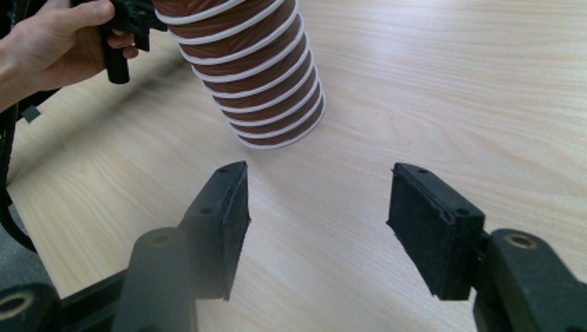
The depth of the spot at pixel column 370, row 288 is 6.5 inches.
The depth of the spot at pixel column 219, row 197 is 3.2 inches.
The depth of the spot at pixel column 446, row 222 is 2.8 inches.
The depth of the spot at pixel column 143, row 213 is 9.9 inches.
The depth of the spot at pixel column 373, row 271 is 6.7 inches.
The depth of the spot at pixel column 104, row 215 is 10.4 inches.
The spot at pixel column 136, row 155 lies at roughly 11.9 inches from the camera.
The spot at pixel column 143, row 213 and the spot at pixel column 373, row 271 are 7.5 inches apart.
